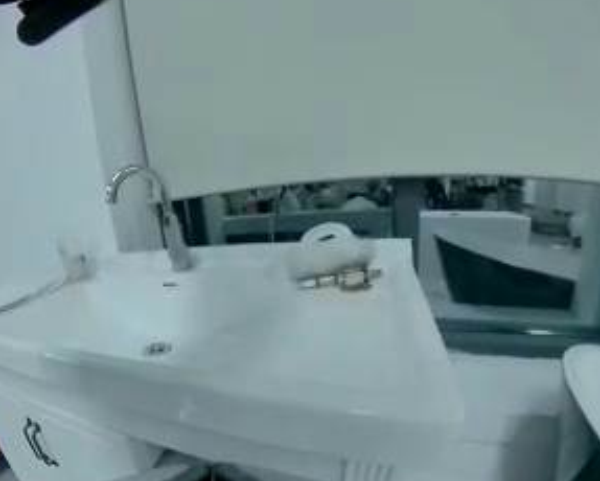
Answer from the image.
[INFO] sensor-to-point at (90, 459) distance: 36.1 cm.
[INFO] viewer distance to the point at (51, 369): 27.7 cm.
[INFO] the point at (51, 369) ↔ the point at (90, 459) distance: 22.9 cm.
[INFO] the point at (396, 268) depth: 58.3 cm.
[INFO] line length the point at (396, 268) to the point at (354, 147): 37.0 cm.
